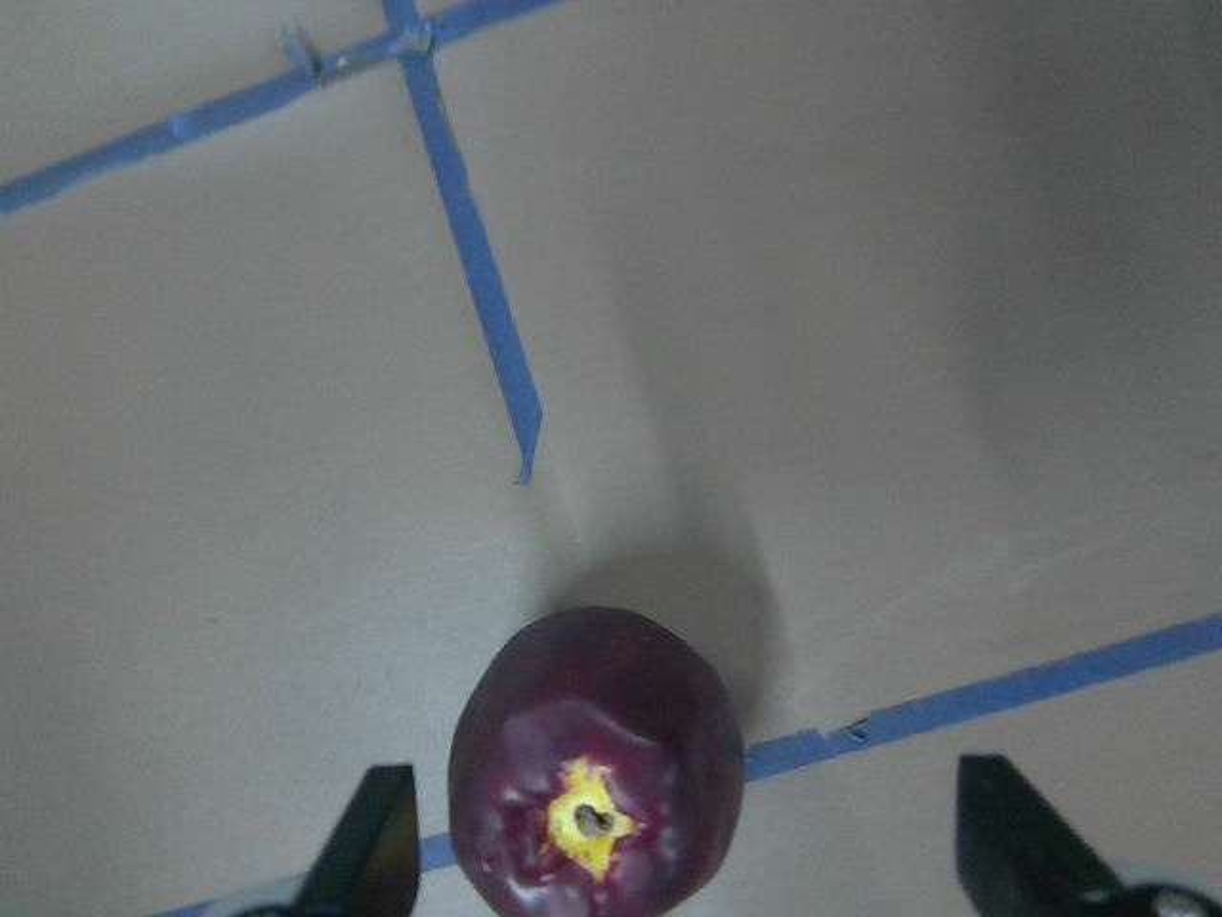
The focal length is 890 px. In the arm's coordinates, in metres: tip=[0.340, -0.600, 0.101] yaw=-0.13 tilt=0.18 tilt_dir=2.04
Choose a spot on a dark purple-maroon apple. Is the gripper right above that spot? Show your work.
Dark purple-maroon apple: at (596, 755)
Spot straight below the gripper: (689, 705)
Gap right in the picture ≈ -0.021 m
Gap up in the picture ≈ -0.009 m
Picture right, in the arm's axes = (cos(yaw), sin(yaw)) = (cos(-0.13), sin(-0.13)) = (0.992, -0.130)
Picture up, in the arm's axes = (-sin(yaw), cos(yaw)) = (0.130, 0.992)
Move = gap right · picture right + gap up · picture up = -0.021 · (0.992, -0.130) + (-0.009) · (0.130, 0.992) = (-0.022, -0.006) m
Target = tip + move = (0.340, -0.600) + (-0.022, -0.006) = (0.318, -0.606) m
Distance to move = √((-0.022)² + (-0.006)²) = 0.023 m
Lined up (within 0.02 m)? 0.023 ≥ 0.02, so no
